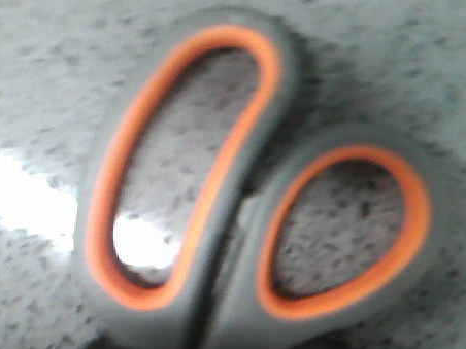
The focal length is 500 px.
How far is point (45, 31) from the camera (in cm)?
11.1
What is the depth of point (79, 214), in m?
0.112
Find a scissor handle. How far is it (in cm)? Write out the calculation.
Position in the image: (151, 319)
Opposite edges: (85, 179), (223, 235)
Apparent size = sqrt((223 - 85)^2 + (235 - 179)^2) = 149 px
Actual size: about 3.3 cm
Depth = focal length * actual size / apparent size = 500 * 3.3 / 149 = 11.1 cm
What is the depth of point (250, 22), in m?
0.104
